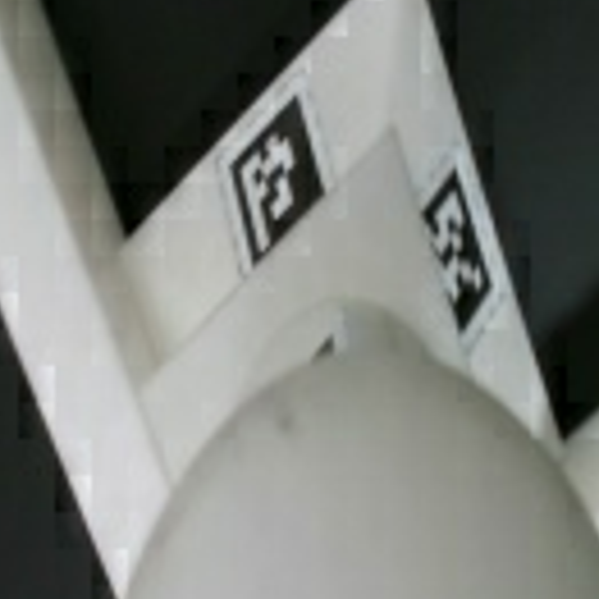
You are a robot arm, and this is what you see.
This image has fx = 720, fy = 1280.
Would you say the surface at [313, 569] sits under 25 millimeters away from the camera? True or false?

False.

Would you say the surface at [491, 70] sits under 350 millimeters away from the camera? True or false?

True.

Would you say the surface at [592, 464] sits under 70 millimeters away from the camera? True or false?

False.

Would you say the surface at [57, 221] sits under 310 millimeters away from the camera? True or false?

True.

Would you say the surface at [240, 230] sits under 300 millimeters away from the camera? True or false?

True.

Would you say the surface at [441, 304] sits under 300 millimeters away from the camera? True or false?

True.

